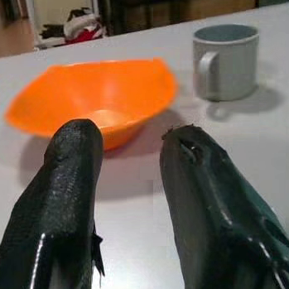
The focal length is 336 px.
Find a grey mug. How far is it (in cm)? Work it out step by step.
Pixel: (224, 61)
Endpoints: (193, 62), (257, 62)
Span in the image = 257 - 193 = 64 px
Real span ≈ 7.4 cm
Depth = focal length * real span / span in the image = 336 * 7.4 / 64 = 38.9 cm
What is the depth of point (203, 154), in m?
0.078
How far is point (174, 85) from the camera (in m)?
0.346
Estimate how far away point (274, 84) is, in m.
0.428
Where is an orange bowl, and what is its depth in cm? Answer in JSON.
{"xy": [94, 95], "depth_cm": 42.1}
